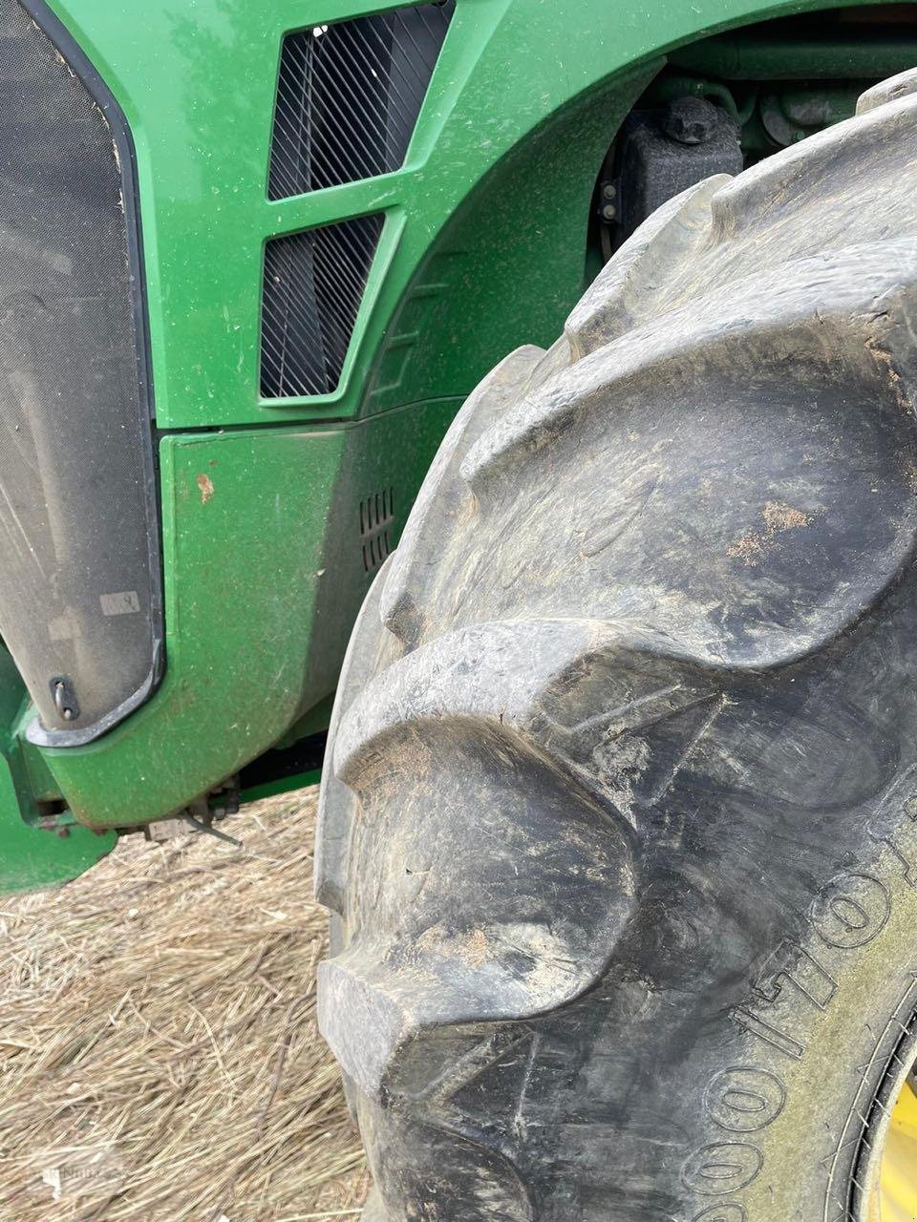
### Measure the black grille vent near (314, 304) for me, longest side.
close to 20 centimeters

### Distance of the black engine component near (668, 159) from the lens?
That's 208 centimeters.

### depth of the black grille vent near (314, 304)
Maybe 197 centimeters.

